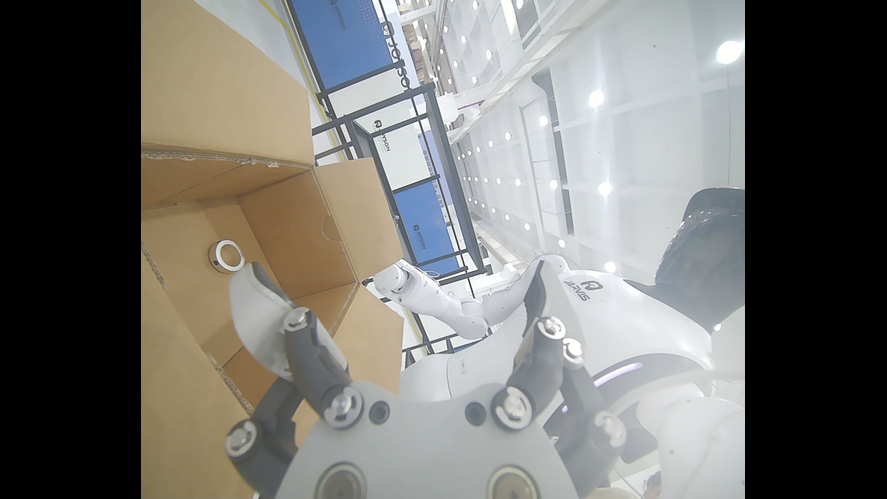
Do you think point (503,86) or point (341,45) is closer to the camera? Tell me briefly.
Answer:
Between point (341,45) and point (503,86), the nearer to the camera turns out to be point (341,45).
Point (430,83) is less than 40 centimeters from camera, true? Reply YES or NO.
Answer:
NO
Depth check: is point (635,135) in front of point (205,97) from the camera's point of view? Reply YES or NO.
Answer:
NO
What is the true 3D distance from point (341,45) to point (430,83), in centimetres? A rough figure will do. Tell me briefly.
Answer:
Measured point to point, point (341,45) and point (430,83) are 264 centimeters apart.
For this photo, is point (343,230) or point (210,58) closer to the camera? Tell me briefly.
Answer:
Depth-wise, of point (343,230) and point (210,58), the nearer is point (210,58).
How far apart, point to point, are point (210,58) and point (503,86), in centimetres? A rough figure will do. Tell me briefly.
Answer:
distance from point (210,58) to point (503,86) is roughly 671 centimeters
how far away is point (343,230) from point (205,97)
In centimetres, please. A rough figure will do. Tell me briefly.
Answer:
The actual distance between point (205,97) and point (343,230) is close to 28 centimeters.
